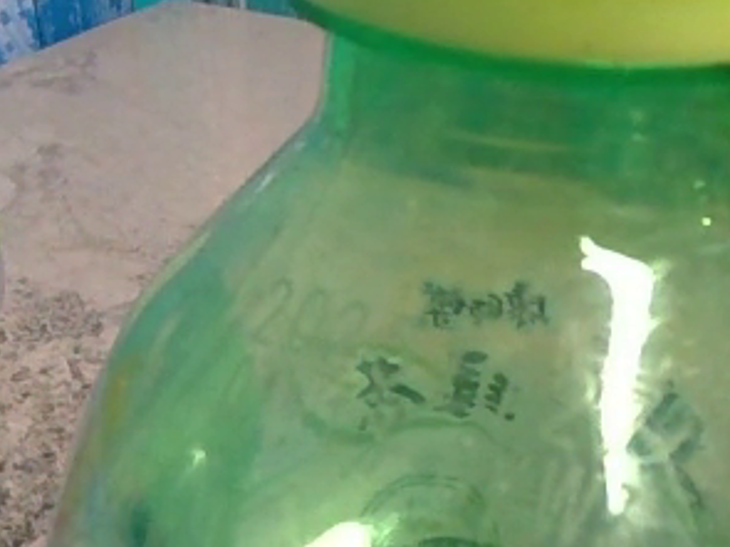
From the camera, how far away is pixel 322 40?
2.230ft

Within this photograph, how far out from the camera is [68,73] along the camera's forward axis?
2.040 ft

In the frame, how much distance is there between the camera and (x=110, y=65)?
2.072ft

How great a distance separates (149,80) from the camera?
2.001 ft

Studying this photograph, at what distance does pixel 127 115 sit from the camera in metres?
0.562

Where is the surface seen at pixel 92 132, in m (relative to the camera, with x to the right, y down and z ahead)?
(-0.147, -0.078, 0.540)

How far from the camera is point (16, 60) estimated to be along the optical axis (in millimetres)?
638

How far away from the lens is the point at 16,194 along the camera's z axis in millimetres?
476

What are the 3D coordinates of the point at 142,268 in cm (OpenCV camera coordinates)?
(-9.3, -0.3, 41.9)

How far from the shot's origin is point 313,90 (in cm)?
59.4

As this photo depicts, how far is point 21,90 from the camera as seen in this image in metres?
0.596
